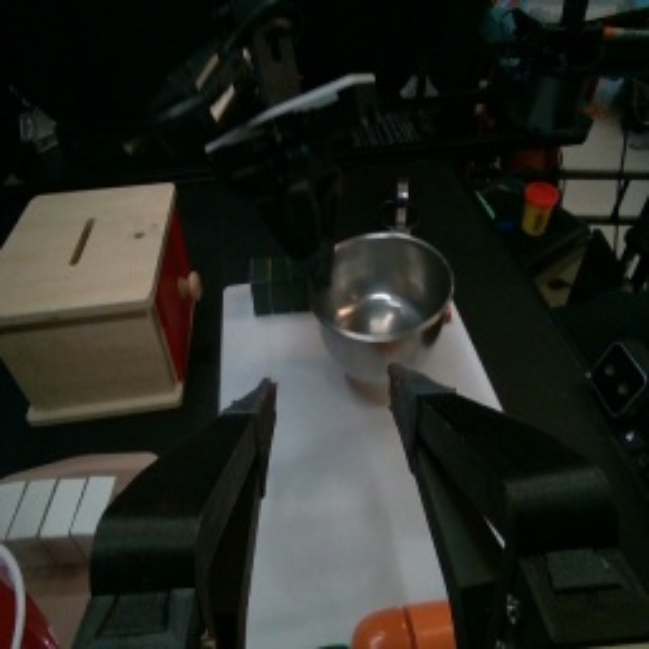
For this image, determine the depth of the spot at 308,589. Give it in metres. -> About 0.272 metres
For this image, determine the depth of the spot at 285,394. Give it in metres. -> About 0.362 metres
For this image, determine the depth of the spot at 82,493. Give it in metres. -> About 0.272 metres
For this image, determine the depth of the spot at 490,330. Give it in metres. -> About 0.405 metres
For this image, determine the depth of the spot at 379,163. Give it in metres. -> About 0.601 metres
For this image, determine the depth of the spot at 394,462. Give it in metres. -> About 0.324 metres
